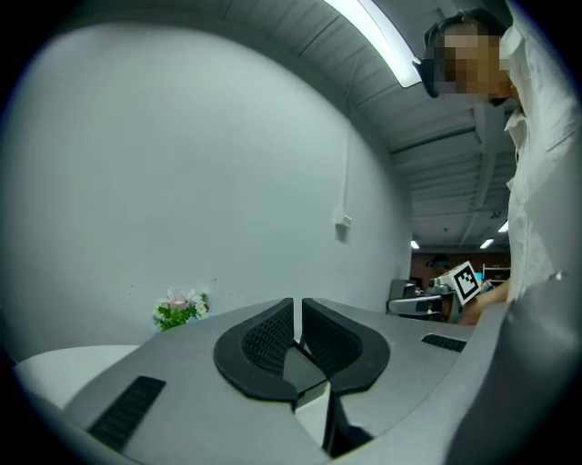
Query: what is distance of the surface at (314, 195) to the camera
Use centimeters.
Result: 61.5 centimeters
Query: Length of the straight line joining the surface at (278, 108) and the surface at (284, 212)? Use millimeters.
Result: 513 millimeters
